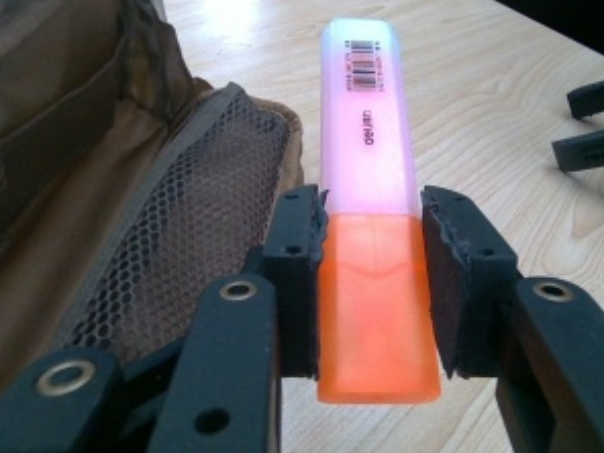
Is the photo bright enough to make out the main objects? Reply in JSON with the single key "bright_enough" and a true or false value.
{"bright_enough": true}
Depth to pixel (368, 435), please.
Roughly 7.1 inches
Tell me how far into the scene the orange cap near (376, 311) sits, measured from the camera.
Roughly 3.4 inches
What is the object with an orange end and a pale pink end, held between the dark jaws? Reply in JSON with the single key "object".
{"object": "highlighter marker"}
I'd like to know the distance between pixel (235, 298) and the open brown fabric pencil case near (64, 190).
Roughly 7.5 inches
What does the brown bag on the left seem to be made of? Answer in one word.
Fabric
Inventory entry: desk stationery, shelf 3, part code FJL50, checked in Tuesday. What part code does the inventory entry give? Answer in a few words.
FJL50
